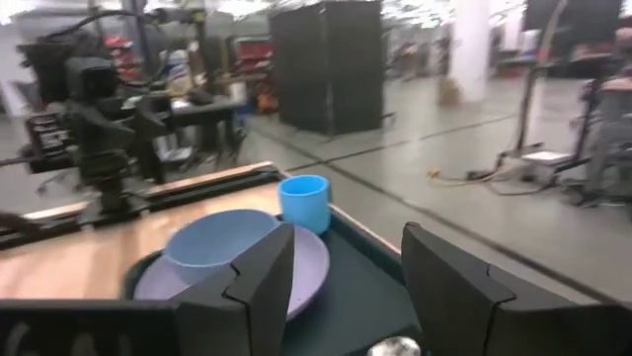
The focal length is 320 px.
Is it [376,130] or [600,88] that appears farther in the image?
[376,130]

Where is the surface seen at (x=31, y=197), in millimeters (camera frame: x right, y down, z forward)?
(-2904, 177, 3223)

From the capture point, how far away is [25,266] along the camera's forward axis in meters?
0.543

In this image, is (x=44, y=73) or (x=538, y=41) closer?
(x=44, y=73)

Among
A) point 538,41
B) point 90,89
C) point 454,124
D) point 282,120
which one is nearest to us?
point 90,89

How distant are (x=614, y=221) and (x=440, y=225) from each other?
3.744 feet

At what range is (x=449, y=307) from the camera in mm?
73

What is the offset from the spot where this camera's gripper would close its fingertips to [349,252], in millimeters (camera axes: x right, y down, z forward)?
(41, 98, 404)

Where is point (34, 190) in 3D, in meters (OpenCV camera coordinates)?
(-3.026, 0.112, 3.393)

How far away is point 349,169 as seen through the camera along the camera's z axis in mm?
3423

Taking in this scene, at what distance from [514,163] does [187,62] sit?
3.101 meters

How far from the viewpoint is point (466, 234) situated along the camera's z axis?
2.135 m

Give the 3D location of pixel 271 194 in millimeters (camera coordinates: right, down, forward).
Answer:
(-109, 34, 762)

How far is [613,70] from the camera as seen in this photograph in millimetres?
2401

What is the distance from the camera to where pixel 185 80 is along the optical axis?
1.431 m

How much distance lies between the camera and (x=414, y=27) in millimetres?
5117

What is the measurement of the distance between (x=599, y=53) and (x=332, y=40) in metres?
2.670

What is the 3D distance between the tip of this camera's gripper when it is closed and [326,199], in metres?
0.434

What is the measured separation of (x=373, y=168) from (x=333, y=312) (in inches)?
120.64

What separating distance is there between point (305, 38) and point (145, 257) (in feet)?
13.823

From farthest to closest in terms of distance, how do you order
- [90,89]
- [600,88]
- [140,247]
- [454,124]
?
[454,124], [600,88], [140,247], [90,89]

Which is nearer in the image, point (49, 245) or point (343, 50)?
point (49, 245)

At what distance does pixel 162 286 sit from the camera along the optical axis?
439 millimetres

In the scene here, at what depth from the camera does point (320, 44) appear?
4051mm

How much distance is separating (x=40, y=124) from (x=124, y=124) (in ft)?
0.311

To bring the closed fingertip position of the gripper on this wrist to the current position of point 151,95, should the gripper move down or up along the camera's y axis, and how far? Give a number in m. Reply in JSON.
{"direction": "up", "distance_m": 0.145}

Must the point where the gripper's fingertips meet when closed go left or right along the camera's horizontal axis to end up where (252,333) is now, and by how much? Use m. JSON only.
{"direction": "left", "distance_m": 0.023}
